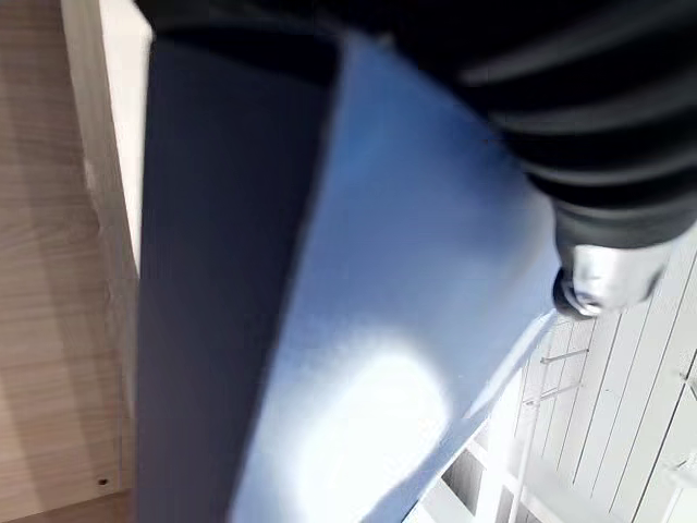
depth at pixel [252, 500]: 71 millimeters.
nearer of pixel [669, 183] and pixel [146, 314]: Pixel [669, 183].
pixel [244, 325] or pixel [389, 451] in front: Pixel [244, 325].
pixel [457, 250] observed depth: 65 millimeters.
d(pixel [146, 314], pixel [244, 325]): 23 millimeters.
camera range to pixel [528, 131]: 45 millimeters.
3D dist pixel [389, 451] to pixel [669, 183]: 82 millimeters.
